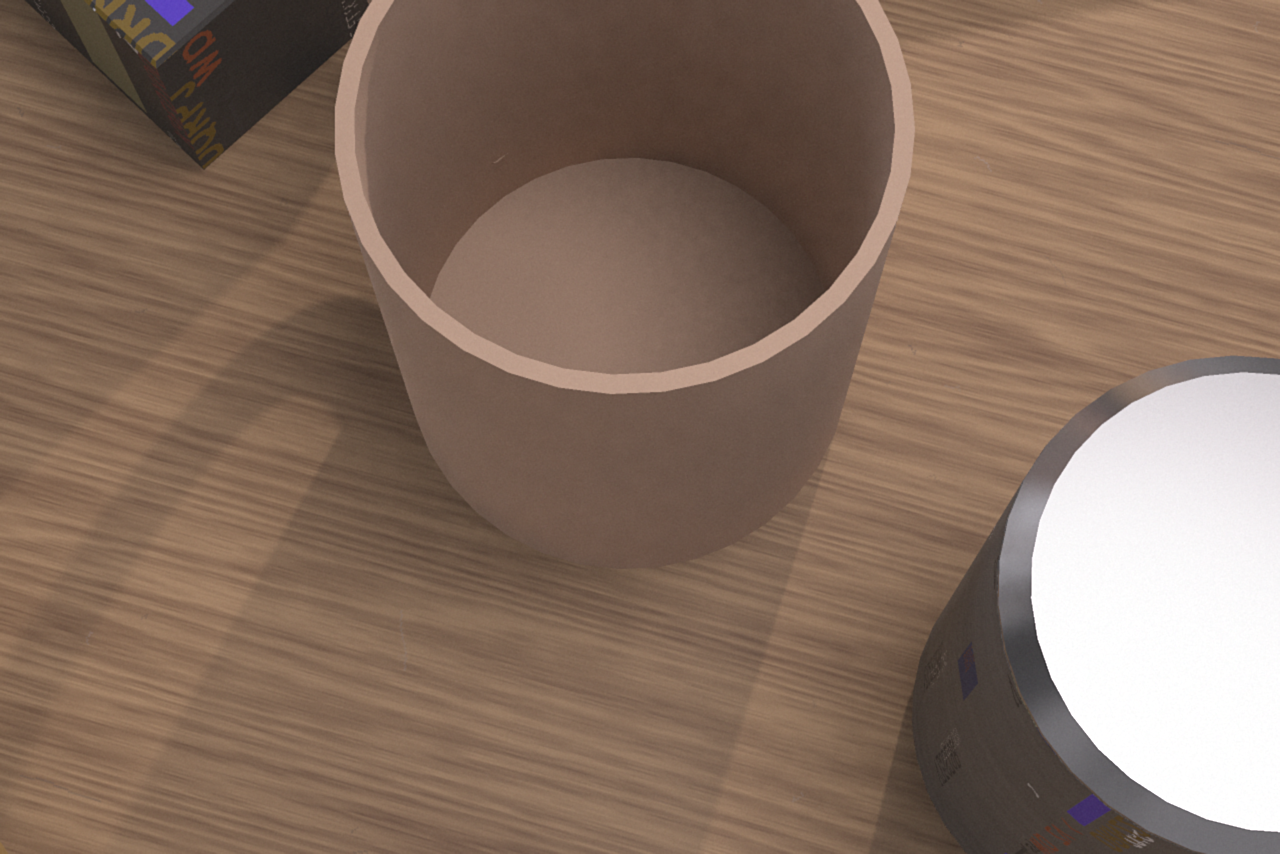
Need depth of the spot at 1167,456 from the camera. I need it in centimeters. Answer: The distance between the camera and the spot at 1167,456 comes out to 30.6 cm.
What distance is the spot at 557,283 from the camera at in centimeters? Answer: From where the picture was taken, the spot at 557,283 is about 42.8 cm away.
How far away does the spot at 511,306 sit from the point where this was shot in centimeters? Answer: In this image, the depth of the spot at 511,306 is roughly 42.6 cm.
In terms of depth, which comes first from the camera: the spot at 1095,473 or the spot at 45,112? Answer: For the spot at 1095,473 versus the spot at 45,112, closer to the camera is the spot at 1095,473.
